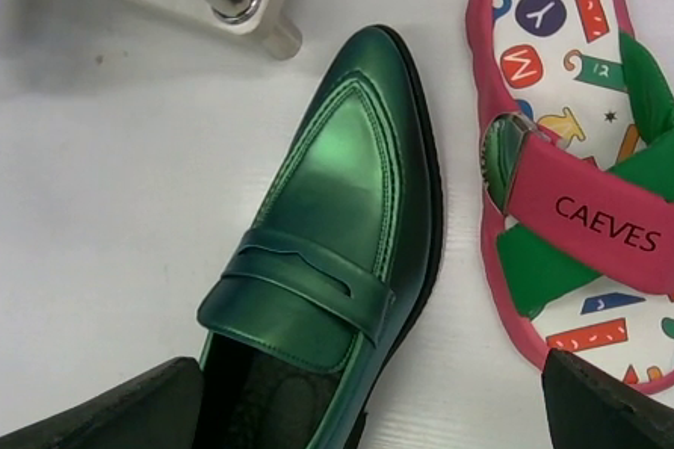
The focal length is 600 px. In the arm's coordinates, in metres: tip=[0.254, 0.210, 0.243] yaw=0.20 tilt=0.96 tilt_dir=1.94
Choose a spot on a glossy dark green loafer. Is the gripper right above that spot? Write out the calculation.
Glossy dark green loafer: at (322, 287)
Spot straight below the gripper: (473, 345)
Offset right in the picture ≈ -0.066 m
Offset up in the picture ≈ 0.032 m
Picture right, in the arm's axes = (cos(yaw), sin(yaw)) = (cos(0.20), sin(0.20)) = (0.980, 0.199)
Picture up, in the arm's axes = (-sin(yaw), cos(yaw)) = (-0.199, 0.980)
Move = offset right × picture right + offset up × picture up = -0.066 × (0.980, 0.199) + 0.032 × (-0.199, 0.980) = (-0.071, 0.018) m
Goal = tip + move = (0.254, 0.210) + (-0.071, 0.018) = (0.183, 0.228) m
Distance to move = √((-0.071)² + 0.018²) = 0.073 m
Lined up (within 0.02 m)? 0.073 ≥ 0.02, so no
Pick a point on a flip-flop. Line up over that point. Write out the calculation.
Flip-flop: at (591, 222)
Spot straight below the gripper: (473, 345)
Offset right in the picture ≈ 0.063 m
Offset up in the picture ≈ 0.056 m
Picture right, in the arm's axes = (cos(yaw), sin(yaw)) = (cos(0.20), sin(0.20)) = (0.980, 0.199)
Picture up, in the arm's axes = (-sin(yaw), cos(yaw)) = (-0.199, 0.980)
Move = offset right × picture right + offset up × picture up = 0.063 × (0.980, 0.199) + 0.056 × (-0.199, 0.980) = (0.051, 0.067) m
Goal = tip + move = (0.254, 0.210) + (0.051, 0.067) = (0.305, 0.277) m
Distance to move = √(0.051² + 0.067²) = 0.084 m
Lined up before the move (within 0.02 m)? 0.084 ≥ 0.02, so no
